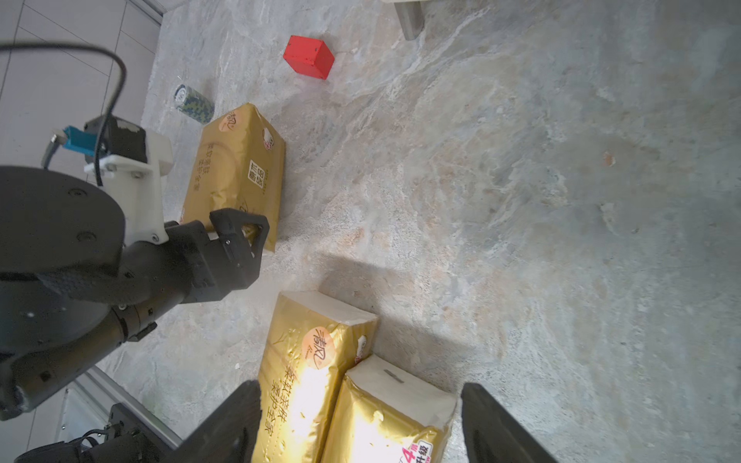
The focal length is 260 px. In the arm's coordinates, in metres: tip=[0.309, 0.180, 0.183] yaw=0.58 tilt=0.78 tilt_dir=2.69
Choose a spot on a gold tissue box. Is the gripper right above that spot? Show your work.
Gold tissue box: pixel (392, 418)
Spot straight below the gripper: (441, 334)
Offset right in the picture ~ -0.022 m
Offset up in the picture ~ -0.045 m
Picture right, in the arm's axes = (cos(yaw), sin(yaw)) = (cos(0.58), sin(0.58)) = (0.836, 0.548)
Picture up, in the arm's axes = (-sin(yaw), cos(yaw)) = (-0.548, 0.836)
Move = offset right * picture right + offset up * picture up = -0.022 * (0.836, 0.548) + (-0.045) * (-0.548, 0.836) = (0.006, -0.050) m
New position = tip + move = (0.309, 0.180) + (0.006, -0.050) = (0.315, 0.130) m
Distance to move = sqrt(0.006**2 + (-0.050)**2) = 0.050 m
Lined up (within 0.02 m)? 0.050 >= 0.02, so no
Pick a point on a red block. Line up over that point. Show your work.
Red block: pixel (307, 55)
Spot straight below the gripper: (441, 334)
Offset right in the picture ~ -0.141 m
Offset up in the picture ~ 0.309 m
Picture right, in the arm's axes = (cos(yaw), sin(yaw)) = (cos(0.58), sin(0.58)) = (0.836, 0.548)
Picture up, in the arm's axes = (-sin(yaw), cos(yaw)) = (-0.548, 0.836)
Move = offset right * picture right + offset up * picture up = -0.141 * (0.836, 0.548) + 0.309 * (-0.548, 0.836) = (-0.287, 0.181) m
New position = tip + move = (0.309, 0.180) + (-0.287, 0.181) = (0.022, 0.361) m
Distance to move = sqrt((-0.287)**2 + 0.181**2) = 0.339 m
Lined up already (within 0.02 m)? 0.339 >= 0.02, so no
